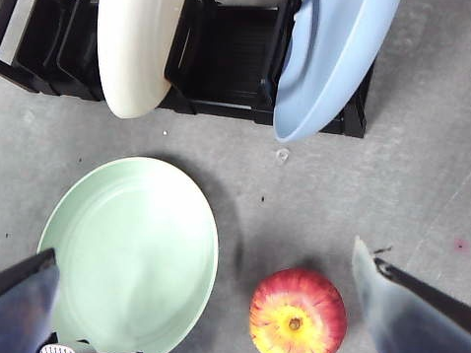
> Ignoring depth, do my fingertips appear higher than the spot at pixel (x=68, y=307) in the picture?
Yes.
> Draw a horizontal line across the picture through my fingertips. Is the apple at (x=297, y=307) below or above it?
Below.
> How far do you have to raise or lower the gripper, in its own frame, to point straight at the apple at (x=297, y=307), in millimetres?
127 millimetres down.
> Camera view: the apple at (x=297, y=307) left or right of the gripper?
Right.
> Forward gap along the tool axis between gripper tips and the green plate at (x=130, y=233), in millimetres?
About 282 millimetres.
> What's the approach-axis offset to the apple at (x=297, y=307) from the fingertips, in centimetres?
About 14.2 centimetres.
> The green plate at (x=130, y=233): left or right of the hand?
Left.
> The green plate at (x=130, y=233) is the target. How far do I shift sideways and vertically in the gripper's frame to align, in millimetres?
79 millimetres left; 145 millimetres down.
